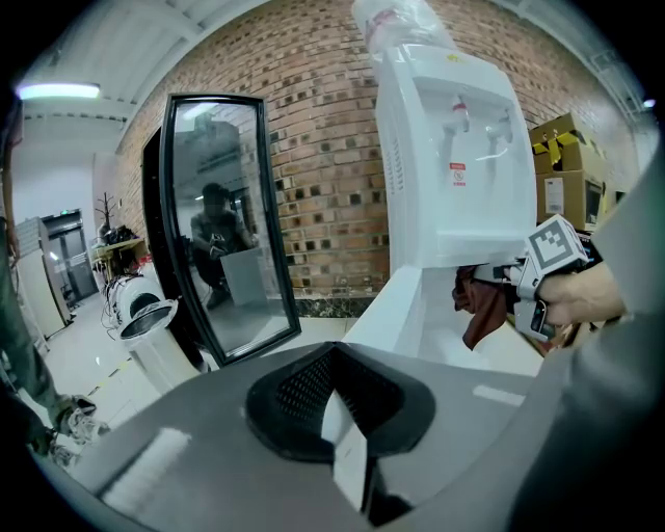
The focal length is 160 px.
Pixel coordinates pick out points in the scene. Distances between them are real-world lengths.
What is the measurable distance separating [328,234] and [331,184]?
0.709 ft

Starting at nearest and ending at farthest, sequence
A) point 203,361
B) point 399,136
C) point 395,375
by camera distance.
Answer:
point 395,375
point 399,136
point 203,361

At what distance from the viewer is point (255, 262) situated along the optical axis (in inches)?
21.89

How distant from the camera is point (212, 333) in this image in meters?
0.450

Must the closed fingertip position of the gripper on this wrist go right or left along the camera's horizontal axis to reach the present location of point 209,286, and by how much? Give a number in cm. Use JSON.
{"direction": "left", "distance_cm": 41.9}

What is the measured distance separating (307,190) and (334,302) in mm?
548

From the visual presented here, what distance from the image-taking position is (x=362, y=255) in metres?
0.689

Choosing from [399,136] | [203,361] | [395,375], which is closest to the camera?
[395,375]

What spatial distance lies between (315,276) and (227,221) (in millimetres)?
458

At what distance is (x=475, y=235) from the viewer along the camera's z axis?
20.6 centimetres

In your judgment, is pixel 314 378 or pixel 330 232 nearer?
pixel 314 378

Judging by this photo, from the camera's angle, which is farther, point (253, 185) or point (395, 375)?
point (253, 185)

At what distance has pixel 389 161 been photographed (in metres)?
0.361

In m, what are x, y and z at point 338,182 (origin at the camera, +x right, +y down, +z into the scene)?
(0.029, -0.345, 0.610)

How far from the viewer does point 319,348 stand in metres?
0.094

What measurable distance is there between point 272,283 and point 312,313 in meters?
0.309

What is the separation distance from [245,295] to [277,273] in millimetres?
150

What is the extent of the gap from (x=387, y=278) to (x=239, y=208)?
67.2 centimetres

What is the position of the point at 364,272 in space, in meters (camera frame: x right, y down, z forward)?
(0.152, 0.038, 0.712)

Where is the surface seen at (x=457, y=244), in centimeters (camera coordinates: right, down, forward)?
(21.3, -3.4, 22.1)

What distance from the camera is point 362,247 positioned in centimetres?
67.9

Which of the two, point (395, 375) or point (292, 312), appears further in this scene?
point (292, 312)

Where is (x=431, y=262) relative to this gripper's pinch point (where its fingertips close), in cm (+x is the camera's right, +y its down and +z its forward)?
(16.5, -5.7, 13.3)

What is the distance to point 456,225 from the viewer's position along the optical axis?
0.241 m

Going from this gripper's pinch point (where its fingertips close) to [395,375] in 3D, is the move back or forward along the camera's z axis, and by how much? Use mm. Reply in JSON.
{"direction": "back", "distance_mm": 50}

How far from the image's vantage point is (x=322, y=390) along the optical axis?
0.085m

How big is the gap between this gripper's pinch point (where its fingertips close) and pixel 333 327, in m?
0.662
